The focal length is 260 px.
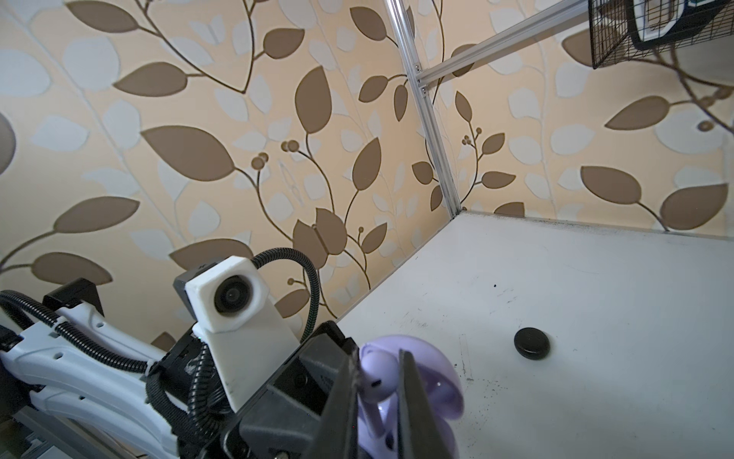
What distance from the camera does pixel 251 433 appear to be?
5.06 inches

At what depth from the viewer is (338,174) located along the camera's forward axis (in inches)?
27.43

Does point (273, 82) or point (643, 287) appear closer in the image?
point (643, 287)

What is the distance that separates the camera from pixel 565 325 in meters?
0.422

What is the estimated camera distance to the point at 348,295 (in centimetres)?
75.5

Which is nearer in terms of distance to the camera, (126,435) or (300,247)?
(126,435)

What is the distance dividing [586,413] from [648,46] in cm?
43.3

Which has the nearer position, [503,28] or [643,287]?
[643,287]

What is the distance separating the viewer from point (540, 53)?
52.9cm

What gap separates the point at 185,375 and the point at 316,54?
26.02 inches

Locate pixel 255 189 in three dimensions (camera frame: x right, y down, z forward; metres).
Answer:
(-0.276, -0.072, 0.590)

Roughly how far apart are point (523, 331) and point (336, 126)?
0.590 meters

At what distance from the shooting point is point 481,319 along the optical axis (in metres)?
0.495

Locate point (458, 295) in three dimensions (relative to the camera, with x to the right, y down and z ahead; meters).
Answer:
(0.181, 0.151, 0.569)

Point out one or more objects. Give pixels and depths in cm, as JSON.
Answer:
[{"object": "round black case", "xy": [532, 343], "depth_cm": 40.1}, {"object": "lavender earbud", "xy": [377, 378], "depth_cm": 9.3}]

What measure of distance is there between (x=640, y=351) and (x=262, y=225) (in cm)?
69.7

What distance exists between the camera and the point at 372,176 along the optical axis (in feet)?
2.479

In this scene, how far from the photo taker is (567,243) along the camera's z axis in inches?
22.50
